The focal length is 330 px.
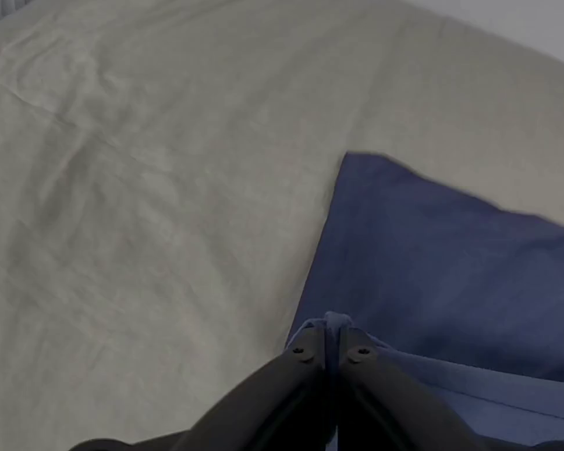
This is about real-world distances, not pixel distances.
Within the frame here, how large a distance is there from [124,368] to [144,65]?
32.1 cm

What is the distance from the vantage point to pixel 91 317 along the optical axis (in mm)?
179

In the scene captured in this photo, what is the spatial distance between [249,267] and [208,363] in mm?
64

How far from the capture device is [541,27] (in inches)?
22.08

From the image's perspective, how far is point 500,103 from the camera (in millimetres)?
352

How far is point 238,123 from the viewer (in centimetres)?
28.2

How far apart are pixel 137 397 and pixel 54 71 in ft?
1.281

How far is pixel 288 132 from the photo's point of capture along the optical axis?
0.913 feet

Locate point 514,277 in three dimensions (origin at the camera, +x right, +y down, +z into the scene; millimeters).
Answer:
(166, 43, 198)

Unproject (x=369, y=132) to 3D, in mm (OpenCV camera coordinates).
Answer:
(79, -85, 286)

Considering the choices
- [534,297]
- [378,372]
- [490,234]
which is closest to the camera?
[378,372]

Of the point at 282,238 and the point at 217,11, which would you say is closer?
the point at 282,238

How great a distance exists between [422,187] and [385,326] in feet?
0.393

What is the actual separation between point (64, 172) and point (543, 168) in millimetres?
470

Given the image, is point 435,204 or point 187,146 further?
point 187,146

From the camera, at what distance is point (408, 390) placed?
0.236 feet

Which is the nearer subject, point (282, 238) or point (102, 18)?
point (282, 238)

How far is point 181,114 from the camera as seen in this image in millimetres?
286

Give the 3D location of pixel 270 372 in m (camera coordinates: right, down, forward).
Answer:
(-0.004, 0.041, 0.087)

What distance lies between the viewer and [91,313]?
18.1cm

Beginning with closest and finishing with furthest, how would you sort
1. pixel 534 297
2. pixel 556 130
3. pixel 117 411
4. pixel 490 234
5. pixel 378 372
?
1. pixel 378 372
2. pixel 117 411
3. pixel 534 297
4. pixel 490 234
5. pixel 556 130

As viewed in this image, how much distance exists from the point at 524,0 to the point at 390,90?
0.662m

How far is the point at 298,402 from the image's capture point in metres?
0.077
